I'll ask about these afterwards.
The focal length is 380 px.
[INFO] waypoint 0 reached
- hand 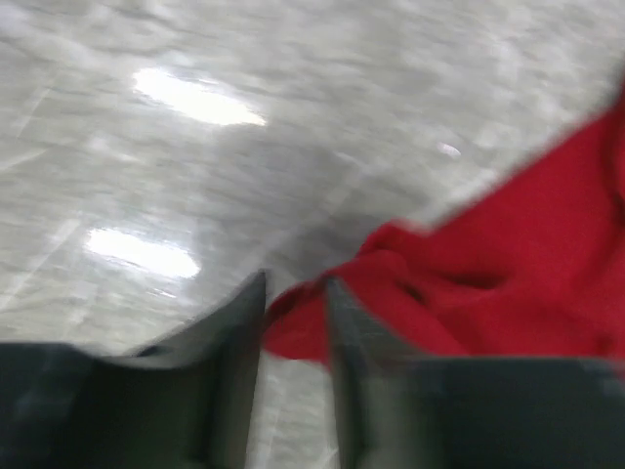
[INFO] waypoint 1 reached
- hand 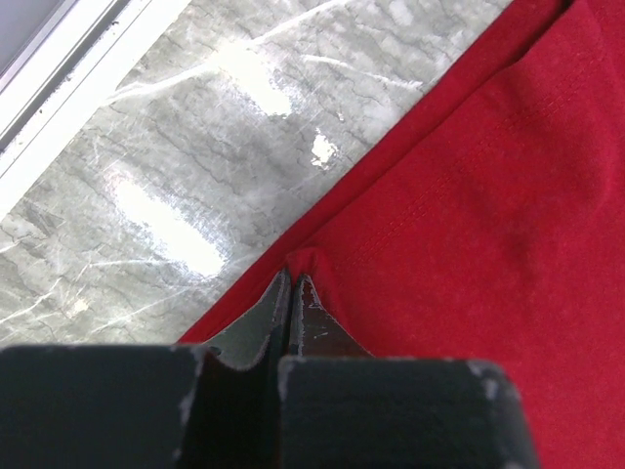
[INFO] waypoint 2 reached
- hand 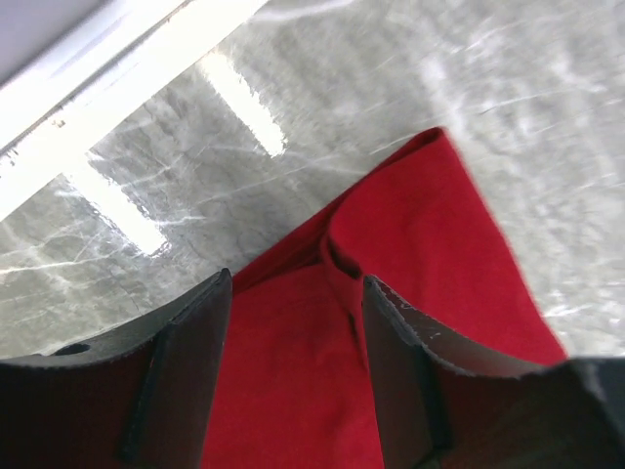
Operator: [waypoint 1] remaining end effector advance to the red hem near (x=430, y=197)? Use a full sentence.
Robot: The approach-axis offset between the TCP and the red hem near (x=430, y=197) is 0.032 metres.
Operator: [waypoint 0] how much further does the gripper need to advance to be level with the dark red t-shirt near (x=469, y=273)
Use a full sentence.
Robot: The remaining forward travel before the fingers are even with the dark red t-shirt near (x=469, y=273) is 0.062 metres.
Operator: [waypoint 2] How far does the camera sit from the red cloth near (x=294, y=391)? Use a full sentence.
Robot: The camera's distance to the red cloth near (x=294, y=391) comes out to 0.238 metres.
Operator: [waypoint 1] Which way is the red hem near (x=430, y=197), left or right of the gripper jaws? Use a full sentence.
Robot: Measured against the claw, the red hem near (x=430, y=197) lies right.
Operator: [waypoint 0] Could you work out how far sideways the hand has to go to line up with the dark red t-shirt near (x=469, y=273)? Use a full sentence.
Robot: Compared with the fingertips, the dark red t-shirt near (x=469, y=273) sits off to the side by 0.110 metres to the right.
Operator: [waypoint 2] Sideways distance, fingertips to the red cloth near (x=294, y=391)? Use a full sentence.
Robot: The left/right displacement of the red cloth near (x=294, y=391) relative to the tool tip is 0.004 metres to the left.
